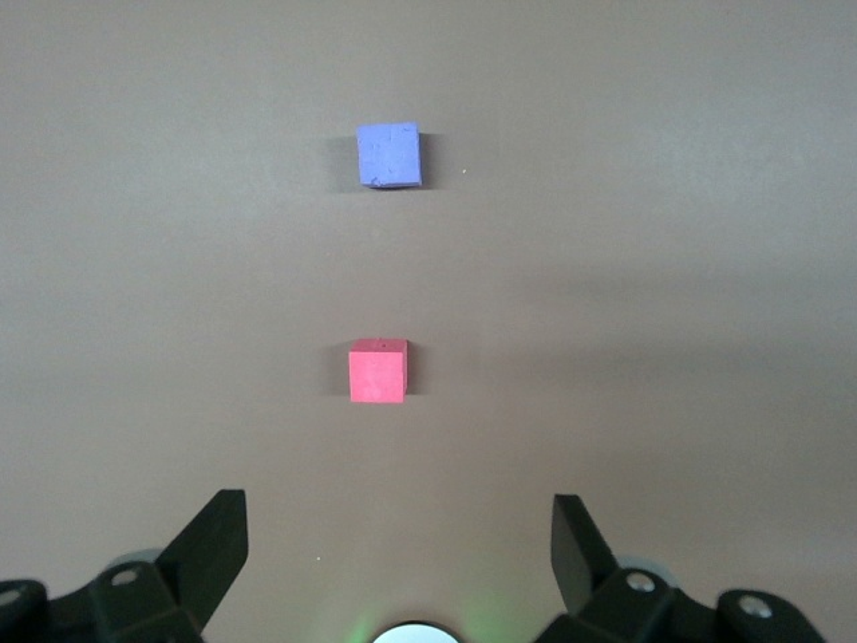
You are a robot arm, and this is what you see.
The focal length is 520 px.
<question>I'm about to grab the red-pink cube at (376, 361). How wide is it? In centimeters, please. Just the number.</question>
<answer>6.3</answer>
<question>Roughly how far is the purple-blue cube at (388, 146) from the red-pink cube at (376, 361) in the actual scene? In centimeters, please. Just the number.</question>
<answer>22.7</answer>
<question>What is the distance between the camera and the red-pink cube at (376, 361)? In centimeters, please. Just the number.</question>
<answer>57.6</answer>
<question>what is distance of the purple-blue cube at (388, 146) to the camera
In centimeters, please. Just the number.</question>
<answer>52.8</answer>
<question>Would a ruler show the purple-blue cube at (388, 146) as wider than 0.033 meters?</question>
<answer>yep</answer>
